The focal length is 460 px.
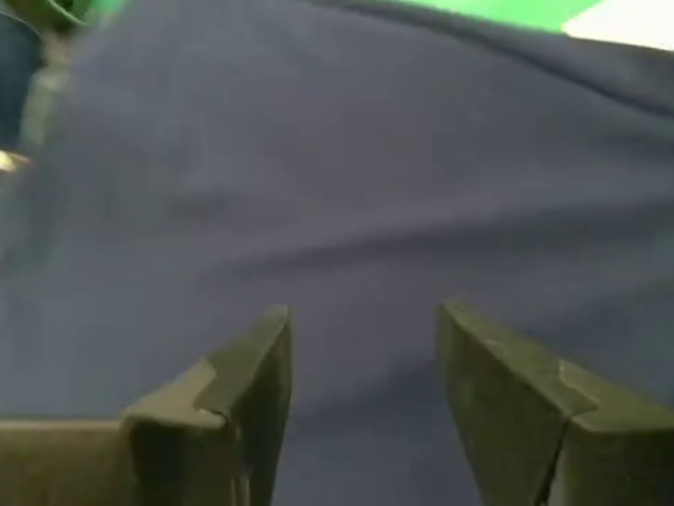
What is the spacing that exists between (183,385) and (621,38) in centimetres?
27.9

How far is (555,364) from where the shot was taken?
0.073 metres

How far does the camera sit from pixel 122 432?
0.034m

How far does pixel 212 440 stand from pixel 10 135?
25.77 inches

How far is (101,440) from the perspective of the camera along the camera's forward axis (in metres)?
0.034

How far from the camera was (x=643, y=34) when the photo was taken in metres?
0.240

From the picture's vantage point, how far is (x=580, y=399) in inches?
2.44

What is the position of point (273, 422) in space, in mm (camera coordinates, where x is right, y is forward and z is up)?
(-12, 83, -31)

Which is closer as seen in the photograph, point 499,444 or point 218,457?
point 218,457

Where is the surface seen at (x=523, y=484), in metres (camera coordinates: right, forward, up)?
(0.028, 0.070, -0.035)

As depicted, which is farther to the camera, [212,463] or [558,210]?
[558,210]

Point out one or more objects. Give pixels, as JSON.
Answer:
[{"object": "navy cloth", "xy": [361, 211]}]

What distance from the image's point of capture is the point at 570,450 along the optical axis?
0.059 meters

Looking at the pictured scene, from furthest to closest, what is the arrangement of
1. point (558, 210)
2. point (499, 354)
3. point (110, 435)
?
point (558, 210), point (499, 354), point (110, 435)

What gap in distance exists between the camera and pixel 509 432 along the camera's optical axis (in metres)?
0.074

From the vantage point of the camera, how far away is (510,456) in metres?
0.074

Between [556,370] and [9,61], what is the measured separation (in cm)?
61.2
